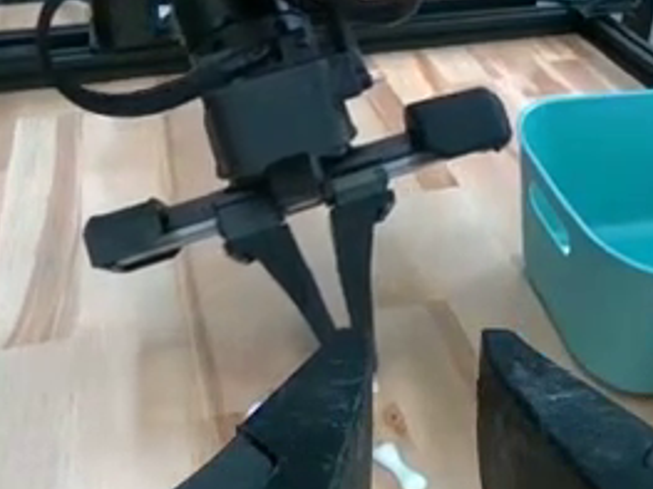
[request] From this vantage point, how far off is the surface at (95, 336) (cm)? Round it. Write numbers in words.
[reply] Thirty-eight centimetres
[request] Compute the depth of the surface at (110, 383) in camera coordinates. In cm, please. Round it. Write numbers in words.
[reply] Thirty-six centimetres
[request] From the camera's point of view, is the surface at (346, 244) more than 24 centimetres away? Return a boolean.
[reply] True
[request] distance from camera to the surface at (232, 390) (cm)? Round it. Write numbers in words.
[reply] Thirty-five centimetres
[request] Which of these two is further from the camera: the surface at (599, 261), the surface at (495, 264)?
[reply] The surface at (495, 264)
